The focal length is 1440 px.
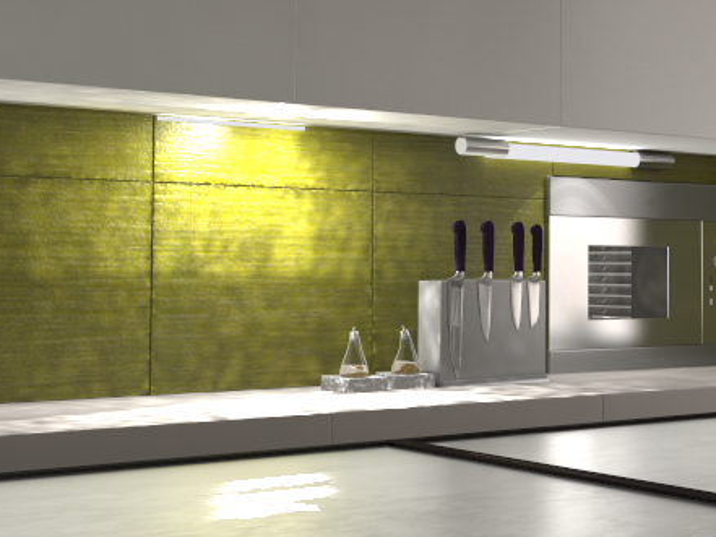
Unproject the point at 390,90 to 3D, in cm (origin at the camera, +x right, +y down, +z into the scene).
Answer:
(6, -34, 273)

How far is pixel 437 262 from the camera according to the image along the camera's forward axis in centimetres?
321

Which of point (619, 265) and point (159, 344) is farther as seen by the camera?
point (619, 265)

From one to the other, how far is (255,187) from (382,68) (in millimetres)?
405

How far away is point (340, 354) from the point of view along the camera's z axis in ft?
10.1

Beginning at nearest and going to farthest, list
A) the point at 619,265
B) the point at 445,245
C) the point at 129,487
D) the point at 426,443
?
the point at 129,487, the point at 426,443, the point at 445,245, the point at 619,265

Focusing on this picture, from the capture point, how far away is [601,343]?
3.48 m

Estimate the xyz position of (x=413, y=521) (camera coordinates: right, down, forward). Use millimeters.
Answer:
(46, 208, 1197)

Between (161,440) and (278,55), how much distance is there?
726 mm

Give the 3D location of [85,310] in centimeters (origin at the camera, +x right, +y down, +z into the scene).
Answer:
(-51, 8, 274)

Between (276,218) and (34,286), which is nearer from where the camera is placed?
(34,286)

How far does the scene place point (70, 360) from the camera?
2730mm

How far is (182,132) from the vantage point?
285 cm

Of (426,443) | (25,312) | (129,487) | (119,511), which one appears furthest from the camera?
(25,312)

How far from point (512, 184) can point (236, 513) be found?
2.18m

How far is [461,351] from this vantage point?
3061 millimetres

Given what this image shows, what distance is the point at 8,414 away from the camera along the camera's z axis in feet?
8.12

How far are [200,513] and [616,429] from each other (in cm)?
78

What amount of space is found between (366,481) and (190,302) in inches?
58.9

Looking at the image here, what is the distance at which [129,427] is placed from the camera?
7.52 ft

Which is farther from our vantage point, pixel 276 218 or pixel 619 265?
pixel 619 265

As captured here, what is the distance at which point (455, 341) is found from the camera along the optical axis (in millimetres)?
3048

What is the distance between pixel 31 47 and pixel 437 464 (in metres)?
1.15
